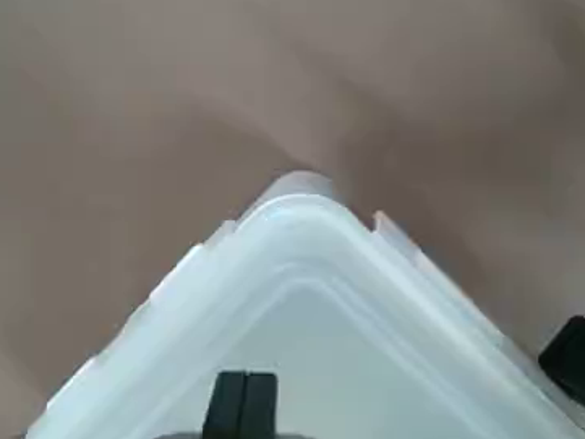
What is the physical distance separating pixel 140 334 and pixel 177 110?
131 mm

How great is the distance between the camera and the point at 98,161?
285 mm

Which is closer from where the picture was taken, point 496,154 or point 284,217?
point 284,217

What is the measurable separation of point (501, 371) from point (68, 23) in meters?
0.224

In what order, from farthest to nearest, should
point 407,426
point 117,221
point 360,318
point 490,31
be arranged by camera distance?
point 117,221
point 490,31
point 407,426
point 360,318

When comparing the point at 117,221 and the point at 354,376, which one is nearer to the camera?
the point at 354,376

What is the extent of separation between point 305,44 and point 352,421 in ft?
0.536

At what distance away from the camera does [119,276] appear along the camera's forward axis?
297 mm

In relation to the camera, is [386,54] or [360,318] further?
[386,54]

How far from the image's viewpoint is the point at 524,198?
286 millimetres

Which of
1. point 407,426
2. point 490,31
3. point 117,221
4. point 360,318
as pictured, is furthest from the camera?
point 117,221

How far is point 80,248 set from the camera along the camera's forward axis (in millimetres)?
295

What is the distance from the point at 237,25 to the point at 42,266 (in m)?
0.145

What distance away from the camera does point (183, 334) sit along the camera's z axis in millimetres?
162

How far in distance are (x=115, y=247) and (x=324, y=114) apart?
0.378ft

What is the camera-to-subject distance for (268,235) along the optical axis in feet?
0.553

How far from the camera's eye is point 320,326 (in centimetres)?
16.0

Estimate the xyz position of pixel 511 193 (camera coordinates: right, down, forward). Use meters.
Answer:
(0.099, -0.012, 0.285)

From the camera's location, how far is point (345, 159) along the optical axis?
283 millimetres

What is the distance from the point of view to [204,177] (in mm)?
286

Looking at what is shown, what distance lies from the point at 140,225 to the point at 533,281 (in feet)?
0.606

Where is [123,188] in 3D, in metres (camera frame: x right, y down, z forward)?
(-0.078, -0.014, 0.288)

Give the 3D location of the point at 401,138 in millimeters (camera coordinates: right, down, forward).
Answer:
(48, -36, 280)
